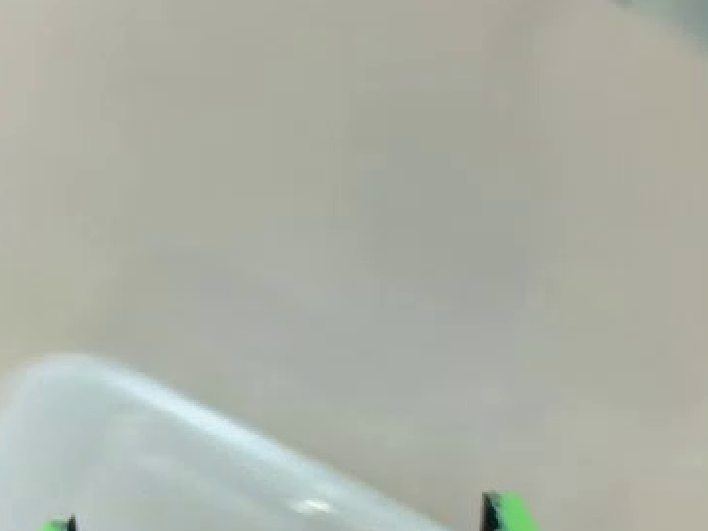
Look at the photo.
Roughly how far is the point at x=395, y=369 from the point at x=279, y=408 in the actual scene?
around 6.9cm
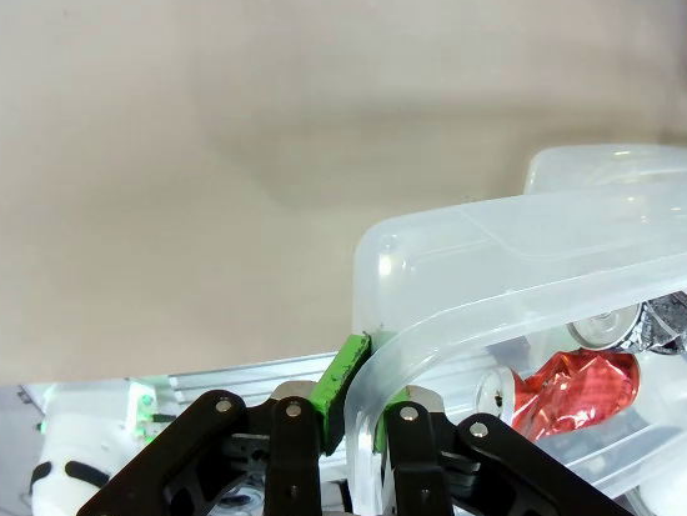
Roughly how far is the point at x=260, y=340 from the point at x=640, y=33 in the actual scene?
around 46.7cm
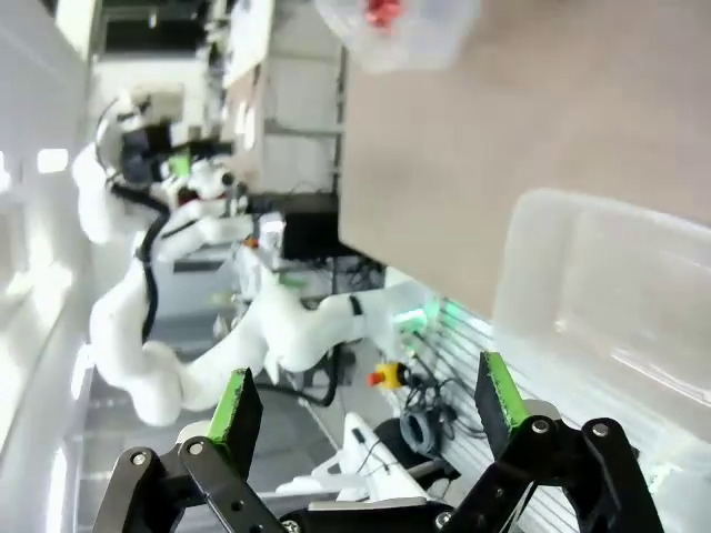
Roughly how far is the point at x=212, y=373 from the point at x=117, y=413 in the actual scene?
around 387.8cm
